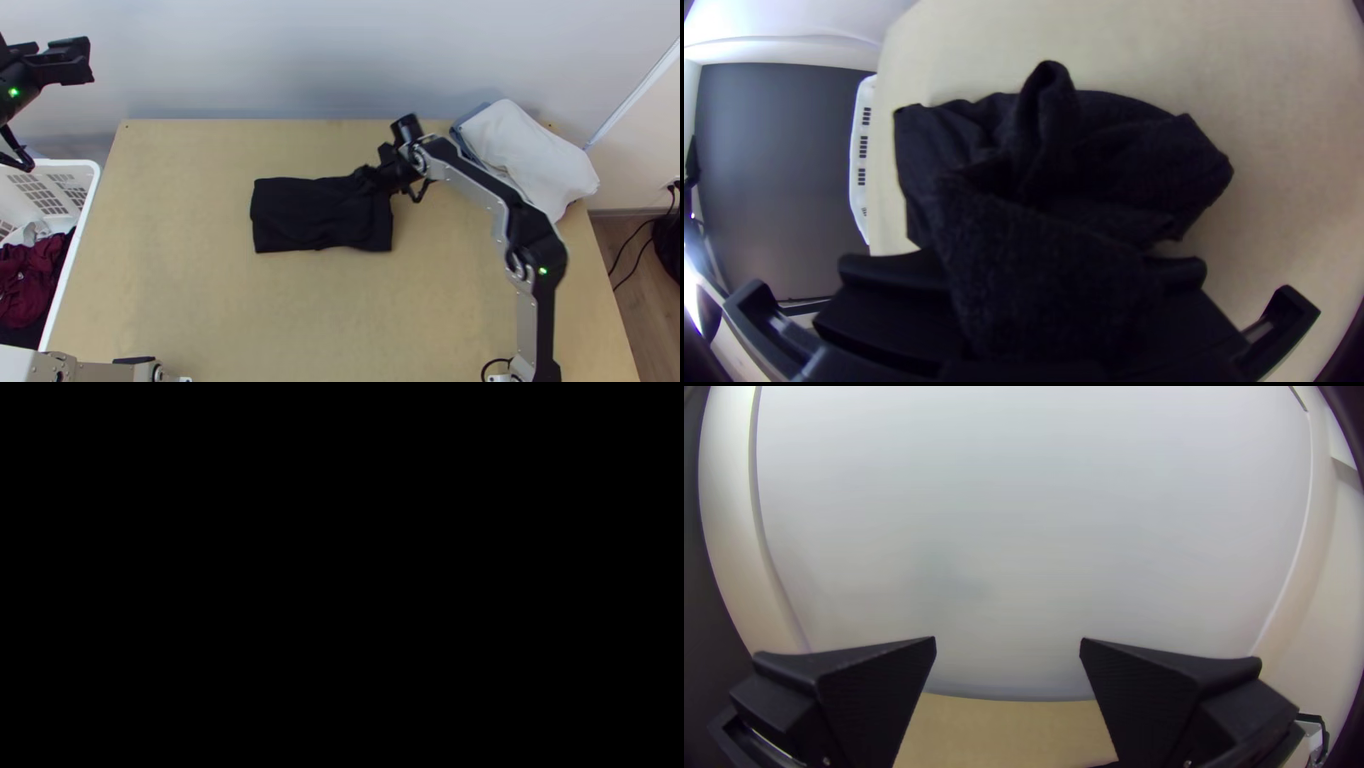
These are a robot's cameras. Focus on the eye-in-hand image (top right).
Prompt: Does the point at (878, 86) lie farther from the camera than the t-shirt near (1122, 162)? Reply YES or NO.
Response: YES

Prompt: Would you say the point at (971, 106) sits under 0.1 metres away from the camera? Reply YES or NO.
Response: NO

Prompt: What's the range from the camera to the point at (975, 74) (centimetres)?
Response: 23

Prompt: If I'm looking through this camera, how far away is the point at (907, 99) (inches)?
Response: 14

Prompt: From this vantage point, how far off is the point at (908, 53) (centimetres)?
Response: 37

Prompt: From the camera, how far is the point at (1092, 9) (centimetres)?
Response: 14

